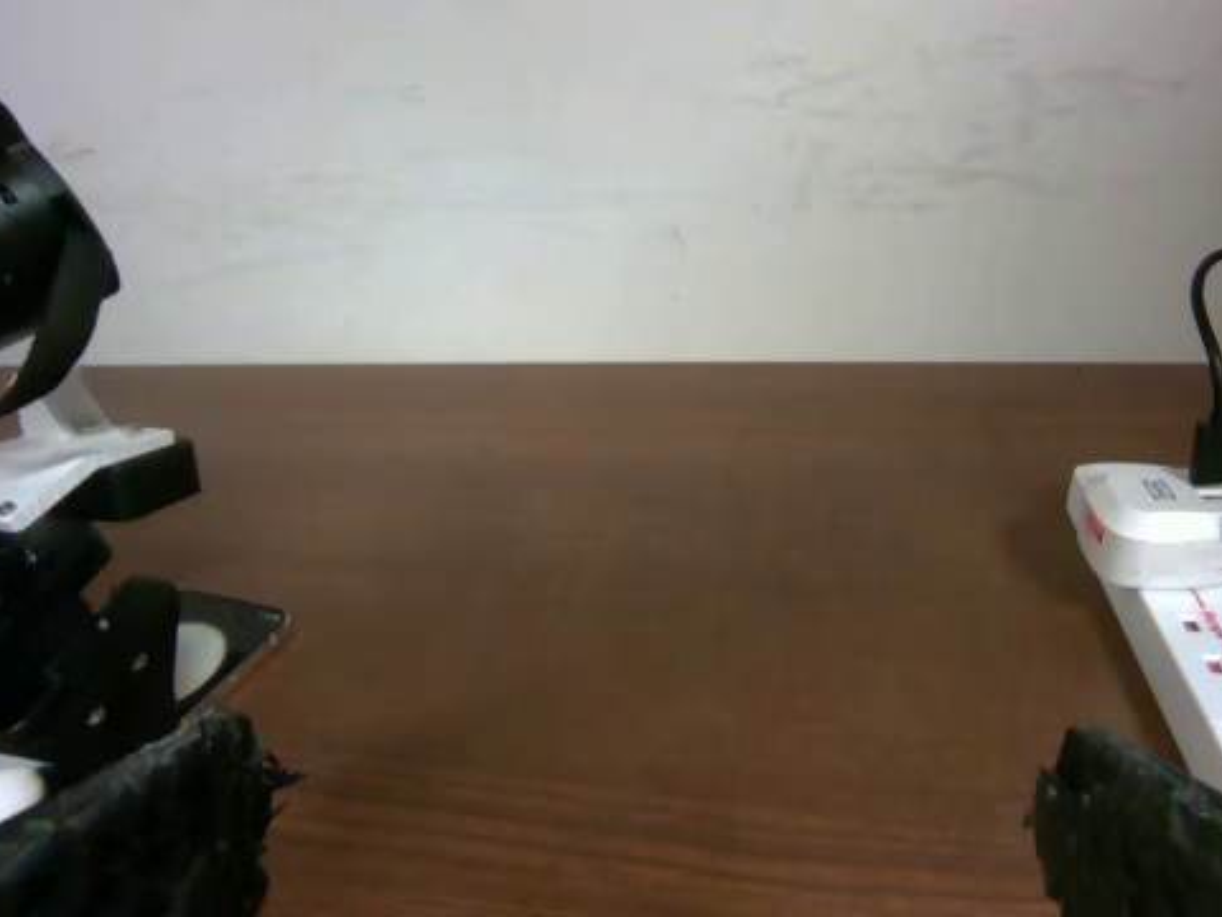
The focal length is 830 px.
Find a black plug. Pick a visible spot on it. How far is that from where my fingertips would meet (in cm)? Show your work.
Where the fingertips would meet: pixel (660, 759), depth ≈ 9.5 cm
Black plug: pixel (1215, 449), depth ≈ 33.2 cm
Ahead = object depth - fingertip depth = 33.2 - 9.5 = 23.7 cm
Right of the fingertips ≈ 22.4 cm
Down from the fingertips ≈ -3.7 cm
Straight-line distance = sqrt(ahead^2 + right^2 + down^2) = sqrt(23.7^2 + 22.4^2 + (-3.7)^2) = 32.8 cm
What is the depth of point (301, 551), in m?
0.444
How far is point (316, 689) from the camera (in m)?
0.351
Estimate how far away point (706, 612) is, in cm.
38.0
